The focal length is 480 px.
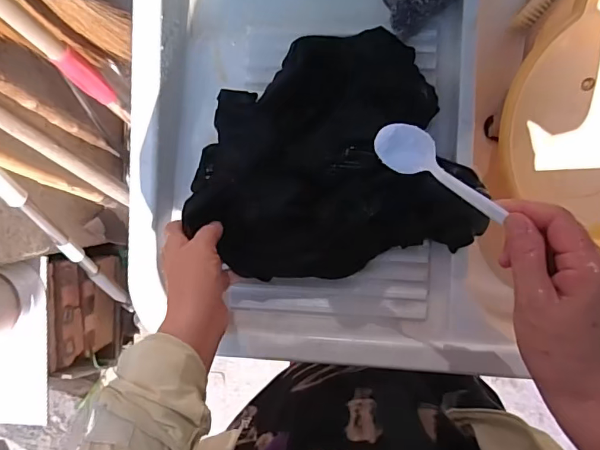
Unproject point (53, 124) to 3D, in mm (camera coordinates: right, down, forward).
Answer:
(-503, -205, 964)

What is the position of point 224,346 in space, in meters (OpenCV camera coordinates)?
(-0.079, 0.125, 0.493)

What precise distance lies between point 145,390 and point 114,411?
2.5cm

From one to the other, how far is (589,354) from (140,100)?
1.450 feet

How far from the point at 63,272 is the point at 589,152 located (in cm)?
103.9

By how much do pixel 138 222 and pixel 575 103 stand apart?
0.561 m

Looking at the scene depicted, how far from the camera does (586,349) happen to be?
0.283 m

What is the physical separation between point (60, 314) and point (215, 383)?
48.4 centimetres

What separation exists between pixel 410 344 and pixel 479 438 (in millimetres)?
109

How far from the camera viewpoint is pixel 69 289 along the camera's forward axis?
1.112m

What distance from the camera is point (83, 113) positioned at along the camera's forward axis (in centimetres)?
106.1

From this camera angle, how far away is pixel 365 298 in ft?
1.643

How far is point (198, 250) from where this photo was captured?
1.346ft

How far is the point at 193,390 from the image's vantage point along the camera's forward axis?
1.152 feet

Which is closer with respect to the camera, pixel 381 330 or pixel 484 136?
pixel 381 330

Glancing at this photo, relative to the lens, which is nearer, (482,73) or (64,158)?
(482,73)

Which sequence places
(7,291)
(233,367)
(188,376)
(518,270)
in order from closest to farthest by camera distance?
(518,270) < (188,376) < (7,291) < (233,367)

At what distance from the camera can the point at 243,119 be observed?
1.593ft

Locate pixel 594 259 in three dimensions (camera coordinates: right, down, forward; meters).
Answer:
(0.175, 0.020, 0.283)

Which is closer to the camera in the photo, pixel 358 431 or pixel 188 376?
pixel 188 376

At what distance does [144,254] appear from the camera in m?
0.499

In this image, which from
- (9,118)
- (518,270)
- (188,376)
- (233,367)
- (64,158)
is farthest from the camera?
(233,367)

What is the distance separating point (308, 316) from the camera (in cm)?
50.5
